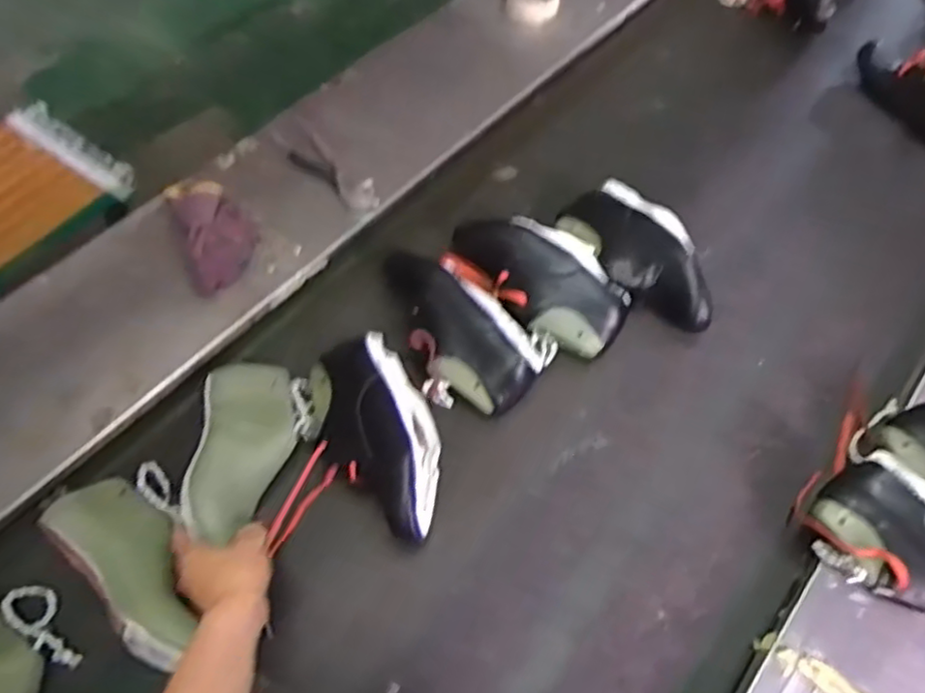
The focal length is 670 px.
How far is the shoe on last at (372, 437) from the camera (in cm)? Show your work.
Opposite edges: (321, 354), (429, 534)
Physical span ~ 23.6 cm
Span in pixels = sqrt((429 - 321)**2 + (534 - 354)**2) = 210 px
Depth = focal length * physical span / span in pixels = 670 * 23.6 / 210 = 75.3 cm
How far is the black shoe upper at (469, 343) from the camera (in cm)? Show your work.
Opposite edges: (384, 262), (532, 384)
Physical span ~ 23.2 cm
Span in pixels = sqrt((532 - 384)**2 + (384 - 262)**2) = 192 px
Depth = focal length * physical span / span in pixels = 670 * 23.2 / 192 = 81.0 cm
